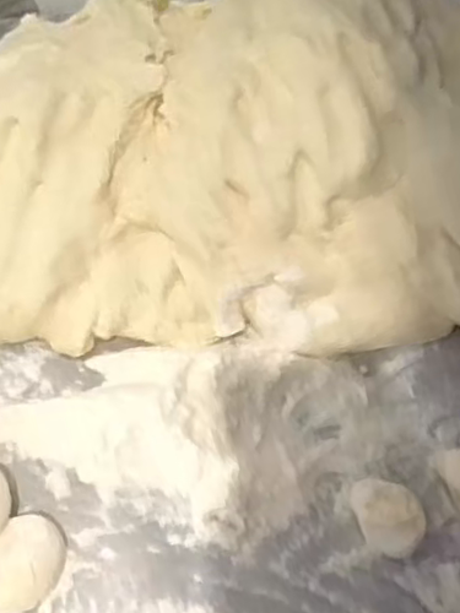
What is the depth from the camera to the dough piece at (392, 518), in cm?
52.7
